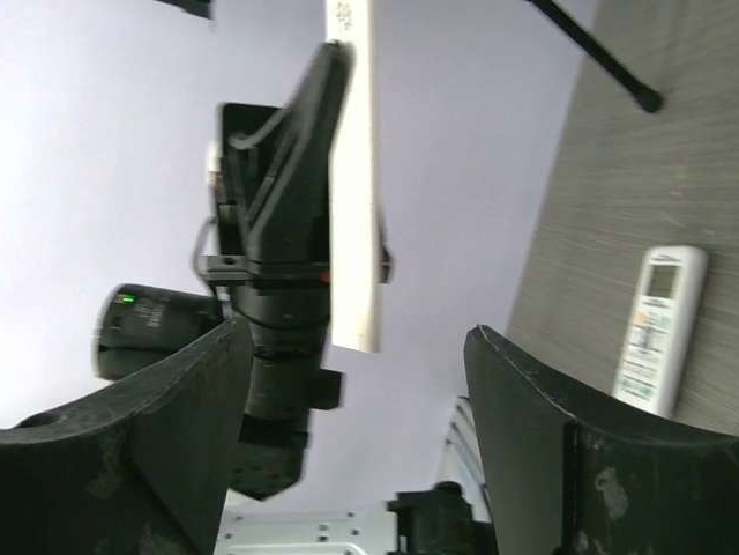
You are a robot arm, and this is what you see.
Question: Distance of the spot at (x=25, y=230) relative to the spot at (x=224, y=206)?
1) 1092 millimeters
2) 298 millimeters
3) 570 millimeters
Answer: 3

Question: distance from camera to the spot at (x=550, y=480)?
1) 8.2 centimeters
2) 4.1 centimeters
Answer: 1

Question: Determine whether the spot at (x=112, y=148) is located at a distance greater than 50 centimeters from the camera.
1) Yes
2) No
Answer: 1

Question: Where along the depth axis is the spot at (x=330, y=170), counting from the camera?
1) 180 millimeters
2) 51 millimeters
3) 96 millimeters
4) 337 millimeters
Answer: 1

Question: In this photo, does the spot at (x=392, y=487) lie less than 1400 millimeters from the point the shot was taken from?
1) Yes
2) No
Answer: 1

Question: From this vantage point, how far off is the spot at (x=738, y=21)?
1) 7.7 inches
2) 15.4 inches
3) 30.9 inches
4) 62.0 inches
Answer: 2

